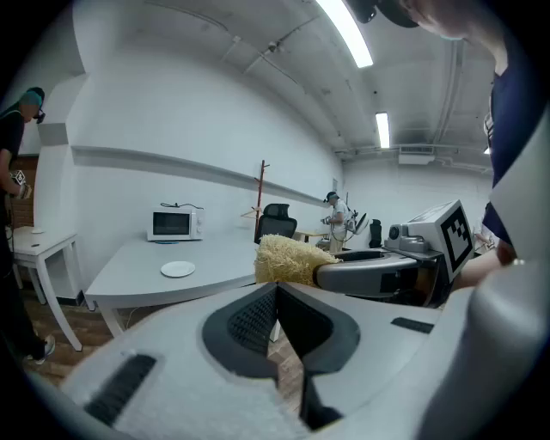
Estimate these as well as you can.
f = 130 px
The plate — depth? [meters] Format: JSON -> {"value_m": 0.48}
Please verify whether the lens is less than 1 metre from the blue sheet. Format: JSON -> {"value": null}
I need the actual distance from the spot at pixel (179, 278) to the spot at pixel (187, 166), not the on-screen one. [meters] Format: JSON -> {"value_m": 1.28}
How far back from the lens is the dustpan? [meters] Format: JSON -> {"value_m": null}
